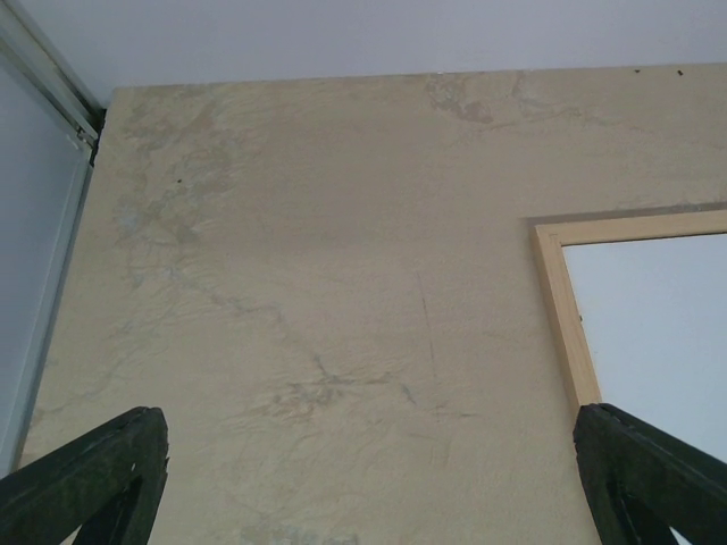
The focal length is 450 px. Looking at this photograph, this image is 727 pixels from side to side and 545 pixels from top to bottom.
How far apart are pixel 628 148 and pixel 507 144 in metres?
0.101

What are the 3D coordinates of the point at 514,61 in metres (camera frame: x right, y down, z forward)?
(0.134, -0.190, 0.395)

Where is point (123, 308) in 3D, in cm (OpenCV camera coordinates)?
(-17.8, 2.5, 32.5)

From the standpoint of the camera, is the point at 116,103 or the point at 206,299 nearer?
the point at 206,299

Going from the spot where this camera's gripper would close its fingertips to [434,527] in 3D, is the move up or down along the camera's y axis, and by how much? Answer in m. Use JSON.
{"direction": "down", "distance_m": 0.119}

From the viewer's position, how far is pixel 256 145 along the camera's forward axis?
378 mm

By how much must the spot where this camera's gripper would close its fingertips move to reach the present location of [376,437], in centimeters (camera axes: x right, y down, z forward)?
(0.6, 7.2, 19.1)

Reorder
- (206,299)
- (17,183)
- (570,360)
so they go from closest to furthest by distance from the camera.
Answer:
(570,360) → (206,299) → (17,183)

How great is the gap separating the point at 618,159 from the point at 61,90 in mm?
480

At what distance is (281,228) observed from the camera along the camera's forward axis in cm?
34.7

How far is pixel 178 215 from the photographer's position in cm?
35.4

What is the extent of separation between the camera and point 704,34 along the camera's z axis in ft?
1.229

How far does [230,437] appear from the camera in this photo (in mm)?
289

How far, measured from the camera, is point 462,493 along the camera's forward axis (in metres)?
0.273

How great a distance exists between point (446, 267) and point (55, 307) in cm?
30.9

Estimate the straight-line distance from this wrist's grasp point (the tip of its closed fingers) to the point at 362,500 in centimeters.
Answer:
20.7

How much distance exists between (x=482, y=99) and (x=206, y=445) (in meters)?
0.353

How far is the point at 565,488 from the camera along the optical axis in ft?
0.891

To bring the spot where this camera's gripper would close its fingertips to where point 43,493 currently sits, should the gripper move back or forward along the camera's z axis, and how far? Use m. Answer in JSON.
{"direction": "back", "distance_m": 0.034}

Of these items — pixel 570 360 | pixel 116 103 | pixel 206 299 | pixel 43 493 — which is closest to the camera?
pixel 43 493

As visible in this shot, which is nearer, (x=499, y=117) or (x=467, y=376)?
(x=467, y=376)

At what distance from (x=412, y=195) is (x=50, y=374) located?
29.5 cm

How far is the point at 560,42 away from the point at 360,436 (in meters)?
0.361

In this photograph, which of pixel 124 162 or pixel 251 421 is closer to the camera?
pixel 251 421

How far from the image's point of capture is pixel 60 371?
308mm

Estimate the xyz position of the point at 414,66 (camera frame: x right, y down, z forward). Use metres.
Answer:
(0.044, -0.187, 0.397)

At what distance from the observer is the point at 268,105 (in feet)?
1.294
